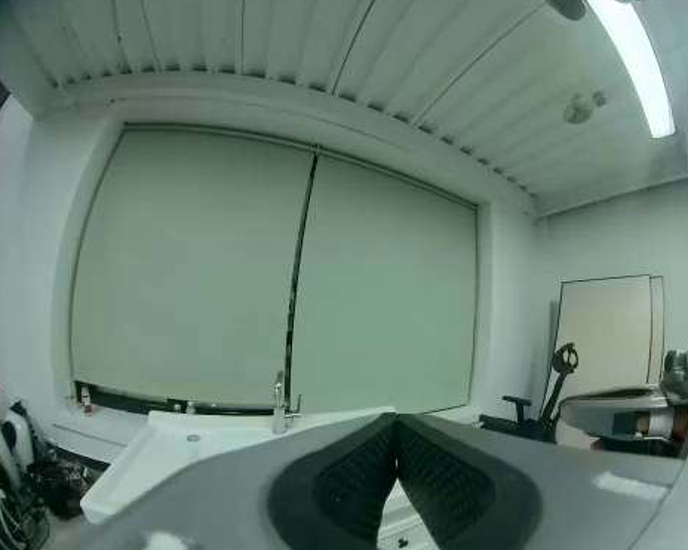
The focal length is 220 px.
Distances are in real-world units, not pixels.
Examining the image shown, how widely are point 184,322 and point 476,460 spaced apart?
5.456 feet

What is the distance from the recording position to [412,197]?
6.280 ft

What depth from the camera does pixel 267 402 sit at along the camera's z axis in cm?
134.3

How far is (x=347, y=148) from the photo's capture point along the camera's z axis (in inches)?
68.93

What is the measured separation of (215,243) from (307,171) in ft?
2.740

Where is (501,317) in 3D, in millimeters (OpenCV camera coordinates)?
(1499, 385, 1773)

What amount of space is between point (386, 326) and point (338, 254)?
64.9 cm

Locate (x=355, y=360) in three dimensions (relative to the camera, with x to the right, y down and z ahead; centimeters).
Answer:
(6.7, 61.6, 153.6)

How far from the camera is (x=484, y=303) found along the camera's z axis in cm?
185.6

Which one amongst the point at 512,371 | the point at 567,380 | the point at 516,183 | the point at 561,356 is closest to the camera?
the point at 561,356

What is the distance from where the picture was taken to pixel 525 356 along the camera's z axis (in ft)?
5.970

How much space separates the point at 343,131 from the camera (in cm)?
160.4

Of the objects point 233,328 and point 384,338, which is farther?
point 384,338

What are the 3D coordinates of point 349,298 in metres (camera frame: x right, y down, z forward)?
(0.035, 0.169, 1.605)

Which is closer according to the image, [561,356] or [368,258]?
[561,356]

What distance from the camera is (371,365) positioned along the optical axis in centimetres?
156.1

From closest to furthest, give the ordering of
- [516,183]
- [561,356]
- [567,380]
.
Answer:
[561,356]
[567,380]
[516,183]

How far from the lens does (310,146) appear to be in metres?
1.711

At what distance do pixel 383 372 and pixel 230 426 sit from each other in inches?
46.20

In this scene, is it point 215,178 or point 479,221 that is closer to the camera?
point 215,178

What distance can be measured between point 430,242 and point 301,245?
109.7cm

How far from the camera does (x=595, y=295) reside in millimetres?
1221

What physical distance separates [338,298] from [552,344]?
236.2 cm
